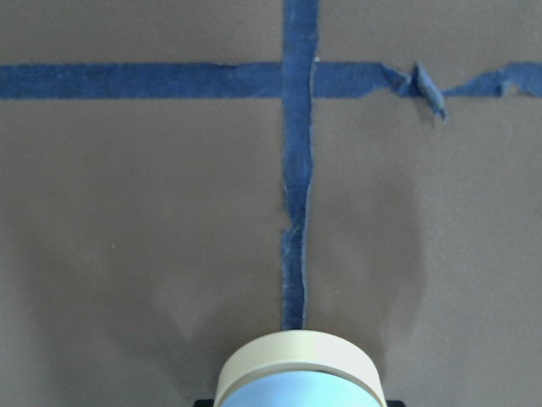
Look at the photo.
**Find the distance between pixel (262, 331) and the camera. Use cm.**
14.6 centimeters.

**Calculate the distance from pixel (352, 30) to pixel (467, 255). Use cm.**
8.3 centimeters.

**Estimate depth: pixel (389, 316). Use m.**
0.143 meters.

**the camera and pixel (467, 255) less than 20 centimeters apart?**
Yes.

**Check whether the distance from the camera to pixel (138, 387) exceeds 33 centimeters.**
No.

